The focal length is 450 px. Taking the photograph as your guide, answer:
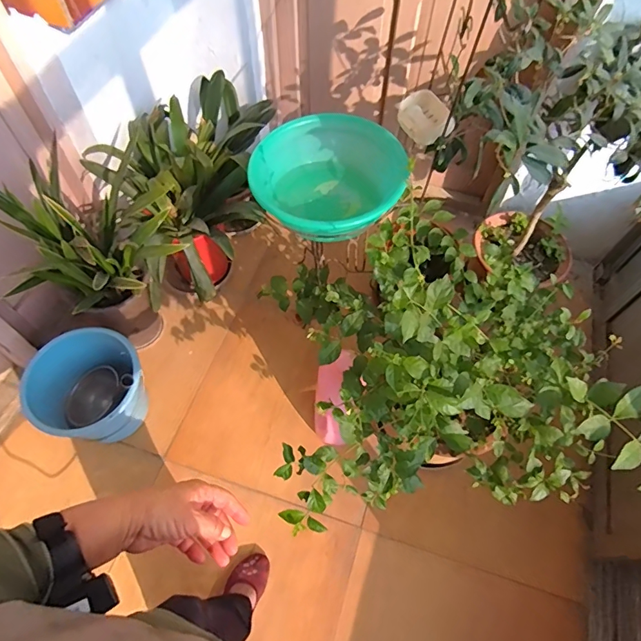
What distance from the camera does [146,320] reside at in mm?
1321

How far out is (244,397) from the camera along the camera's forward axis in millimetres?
1357

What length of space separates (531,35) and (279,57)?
899mm

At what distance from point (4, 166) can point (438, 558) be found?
1625 millimetres

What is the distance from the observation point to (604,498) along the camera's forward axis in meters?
1.15

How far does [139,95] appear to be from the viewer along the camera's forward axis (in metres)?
1.32

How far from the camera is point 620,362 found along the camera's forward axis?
1265mm

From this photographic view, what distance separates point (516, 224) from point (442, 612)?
44.69 inches

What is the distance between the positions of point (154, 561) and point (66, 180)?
109.1 cm

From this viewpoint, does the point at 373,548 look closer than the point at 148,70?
Yes

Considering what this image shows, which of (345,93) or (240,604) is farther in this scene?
(345,93)

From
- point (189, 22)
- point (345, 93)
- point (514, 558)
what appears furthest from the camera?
point (345, 93)

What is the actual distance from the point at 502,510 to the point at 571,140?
2.971ft

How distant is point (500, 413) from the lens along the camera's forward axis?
86.4 centimetres

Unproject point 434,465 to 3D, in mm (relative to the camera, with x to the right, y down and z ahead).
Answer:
(314, 399, 1226)

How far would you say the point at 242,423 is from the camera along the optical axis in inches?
52.29

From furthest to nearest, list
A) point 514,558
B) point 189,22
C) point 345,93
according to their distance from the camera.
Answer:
point 345,93
point 189,22
point 514,558

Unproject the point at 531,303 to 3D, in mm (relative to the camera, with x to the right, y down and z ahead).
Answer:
(548, -44, 1160)

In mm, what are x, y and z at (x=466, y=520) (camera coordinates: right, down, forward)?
(389, 532, 1193)

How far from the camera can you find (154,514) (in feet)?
1.43

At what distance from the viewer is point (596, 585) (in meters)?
1.11

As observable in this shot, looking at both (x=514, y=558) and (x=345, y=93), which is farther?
(x=345, y=93)

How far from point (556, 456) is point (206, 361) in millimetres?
992
